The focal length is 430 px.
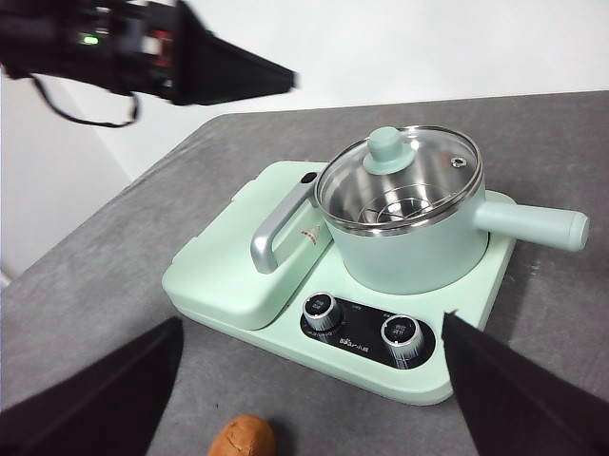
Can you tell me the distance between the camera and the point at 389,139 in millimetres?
381

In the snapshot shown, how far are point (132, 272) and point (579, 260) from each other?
616mm

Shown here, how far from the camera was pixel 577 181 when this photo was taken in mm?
524

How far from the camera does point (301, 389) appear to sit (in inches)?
17.04

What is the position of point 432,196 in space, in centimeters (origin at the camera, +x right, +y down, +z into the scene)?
(10.4, -2.6, 37.2)

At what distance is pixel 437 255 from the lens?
0.376 metres

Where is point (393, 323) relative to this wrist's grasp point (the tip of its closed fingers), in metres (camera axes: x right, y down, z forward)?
(0.069, 0.054, 0.245)

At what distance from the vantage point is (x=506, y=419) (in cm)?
8.9

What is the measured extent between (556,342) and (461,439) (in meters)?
0.123

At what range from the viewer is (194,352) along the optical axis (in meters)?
0.517

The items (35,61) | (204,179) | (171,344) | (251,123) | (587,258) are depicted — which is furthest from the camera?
(251,123)

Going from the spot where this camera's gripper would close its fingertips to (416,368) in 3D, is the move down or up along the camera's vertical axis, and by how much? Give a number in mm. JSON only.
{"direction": "down", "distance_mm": 86}

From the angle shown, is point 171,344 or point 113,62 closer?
point 171,344

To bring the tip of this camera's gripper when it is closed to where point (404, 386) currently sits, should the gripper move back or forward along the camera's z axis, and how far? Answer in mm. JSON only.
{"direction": "forward", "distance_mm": 220}

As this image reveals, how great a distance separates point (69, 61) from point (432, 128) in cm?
31.8

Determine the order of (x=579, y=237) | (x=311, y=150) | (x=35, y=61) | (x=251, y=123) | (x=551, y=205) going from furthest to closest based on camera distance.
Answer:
1. (x=251, y=123)
2. (x=311, y=150)
3. (x=551, y=205)
4. (x=579, y=237)
5. (x=35, y=61)

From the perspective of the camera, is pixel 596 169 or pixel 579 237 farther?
pixel 596 169

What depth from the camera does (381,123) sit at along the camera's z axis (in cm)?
80.1

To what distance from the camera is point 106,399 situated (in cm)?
8.4

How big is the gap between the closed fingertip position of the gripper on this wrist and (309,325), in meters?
0.300

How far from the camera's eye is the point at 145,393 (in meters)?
0.099

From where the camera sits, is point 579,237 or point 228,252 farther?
point 228,252

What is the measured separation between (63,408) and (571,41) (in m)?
0.758

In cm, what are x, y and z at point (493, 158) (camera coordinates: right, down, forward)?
(25.7, -9.7, 61.1)

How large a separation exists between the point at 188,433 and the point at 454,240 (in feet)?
1.061

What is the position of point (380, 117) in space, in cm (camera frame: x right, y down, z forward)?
(13.0, -20.9, 81.9)
